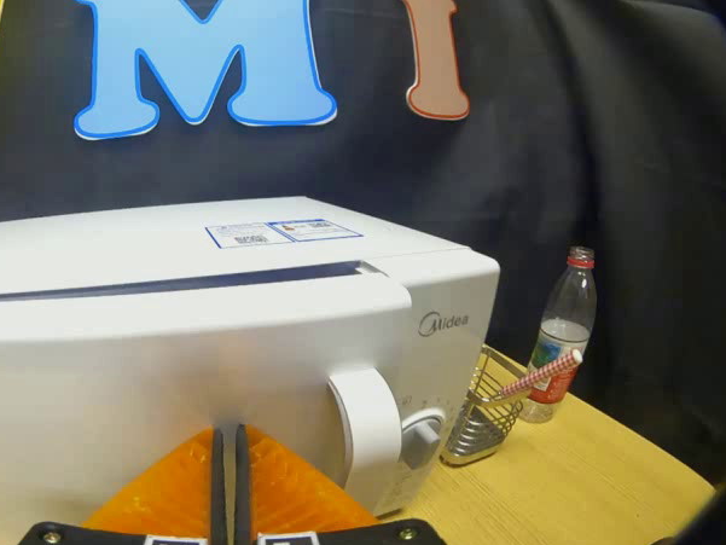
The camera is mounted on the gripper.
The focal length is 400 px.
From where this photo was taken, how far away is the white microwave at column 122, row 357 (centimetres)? about 10.5 cm
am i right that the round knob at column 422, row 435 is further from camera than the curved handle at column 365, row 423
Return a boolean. true
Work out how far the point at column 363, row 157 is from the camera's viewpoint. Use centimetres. about 52.7 cm
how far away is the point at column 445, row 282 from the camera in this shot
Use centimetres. about 17.0 cm
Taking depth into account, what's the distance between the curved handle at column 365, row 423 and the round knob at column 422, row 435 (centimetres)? about 7.1 cm
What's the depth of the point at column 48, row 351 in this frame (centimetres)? about 9.3 cm
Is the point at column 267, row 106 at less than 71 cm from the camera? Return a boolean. true
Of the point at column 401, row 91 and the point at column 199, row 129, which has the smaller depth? the point at column 199, row 129
